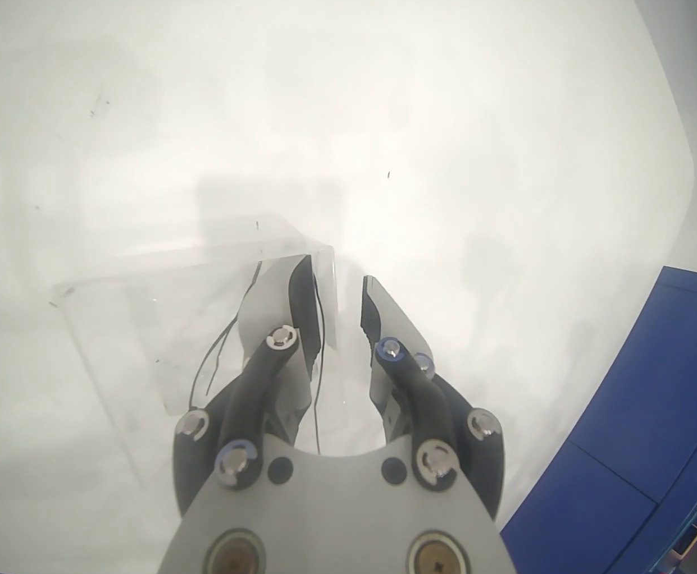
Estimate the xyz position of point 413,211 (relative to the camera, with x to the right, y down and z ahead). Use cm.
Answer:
(4.0, -4.6, 16.5)

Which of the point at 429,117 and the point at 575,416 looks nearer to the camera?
the point at 429,117

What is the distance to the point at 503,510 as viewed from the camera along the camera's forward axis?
0.342m

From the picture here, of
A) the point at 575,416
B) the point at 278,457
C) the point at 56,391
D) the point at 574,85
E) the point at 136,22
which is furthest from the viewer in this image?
the point at 575,416

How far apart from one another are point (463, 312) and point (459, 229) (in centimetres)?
6.3

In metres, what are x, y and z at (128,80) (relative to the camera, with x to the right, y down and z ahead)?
(-0.091, -0.085, 0.100)

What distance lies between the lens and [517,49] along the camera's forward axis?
161mm

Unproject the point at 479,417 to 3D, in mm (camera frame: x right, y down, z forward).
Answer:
(36, 36, 74)

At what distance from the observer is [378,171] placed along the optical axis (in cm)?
15.0

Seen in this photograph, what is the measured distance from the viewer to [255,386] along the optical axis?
0.074m

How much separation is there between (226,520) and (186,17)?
17.3 cm

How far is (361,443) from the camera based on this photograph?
0.202 m

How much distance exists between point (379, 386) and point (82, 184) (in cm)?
14.4

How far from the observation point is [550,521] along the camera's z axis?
0.363 m

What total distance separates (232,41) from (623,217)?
1.174 ft

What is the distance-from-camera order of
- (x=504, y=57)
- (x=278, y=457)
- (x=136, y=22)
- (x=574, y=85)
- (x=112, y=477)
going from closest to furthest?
(x=278, y=457)
(x=136, y=22)
(x=112, y=477)
(x=504, y=57)
(x=574, y=85)

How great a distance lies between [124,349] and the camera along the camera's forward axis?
125 millimetres

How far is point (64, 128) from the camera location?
9.6 cm

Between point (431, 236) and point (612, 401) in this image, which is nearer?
point (431, 236)

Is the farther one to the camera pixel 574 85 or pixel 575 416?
pixel 575 416

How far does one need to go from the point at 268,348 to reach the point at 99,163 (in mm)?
109

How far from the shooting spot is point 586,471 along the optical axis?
361 millimetres

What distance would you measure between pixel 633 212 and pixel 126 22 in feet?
1.379
